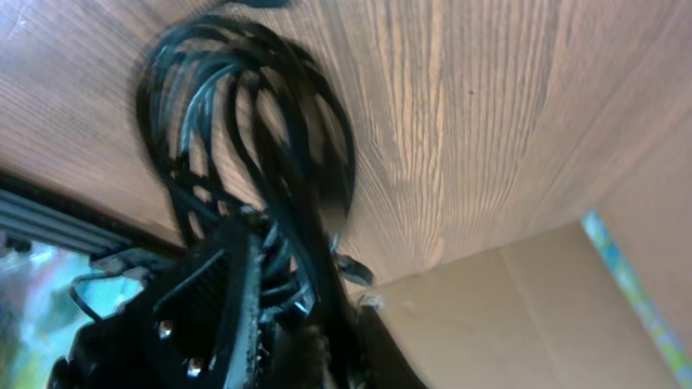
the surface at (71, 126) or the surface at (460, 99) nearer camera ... the surface at (71, 126)
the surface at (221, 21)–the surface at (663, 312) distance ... 38in
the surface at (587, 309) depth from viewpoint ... 32in
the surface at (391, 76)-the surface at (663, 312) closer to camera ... the surface at (391, 76)
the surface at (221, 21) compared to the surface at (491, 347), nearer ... the surface at (221, 21)
